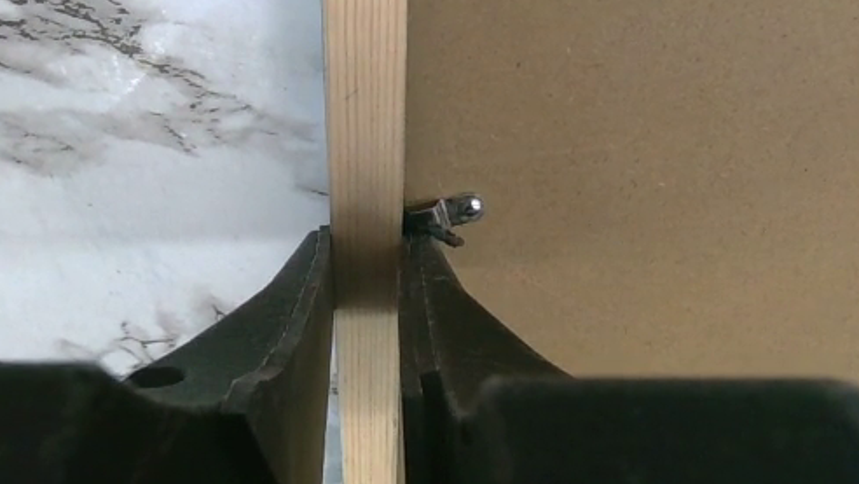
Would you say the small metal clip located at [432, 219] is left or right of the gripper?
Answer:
right
